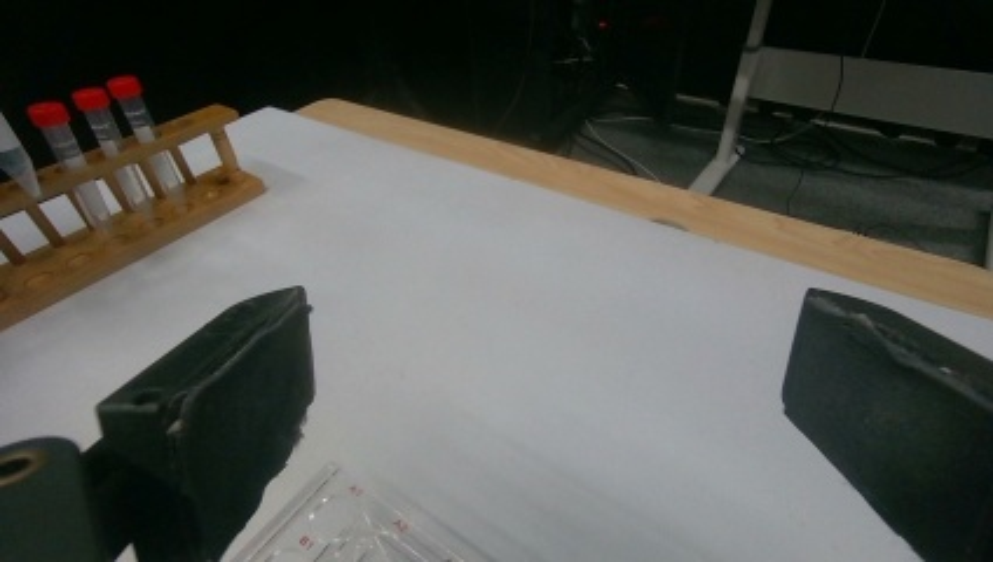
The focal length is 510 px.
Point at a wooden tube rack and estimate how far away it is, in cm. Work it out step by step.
Position in the image: (45, 272)
Endpoints: (87, 161), (138, 258)
Apparent size = √((138 − 87)² + (258 − 161)²) = 110 px
Physical size ≈ 8.6 cm
Depth = focal length × physical size ÷ apparent size = 510 × 8.6 ÷ 110 = 39.9 cm
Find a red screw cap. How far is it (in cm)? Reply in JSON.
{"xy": [45, 111], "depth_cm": 35.8}
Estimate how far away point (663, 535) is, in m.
0.25
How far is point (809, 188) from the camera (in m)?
1.59
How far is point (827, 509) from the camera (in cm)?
25.1
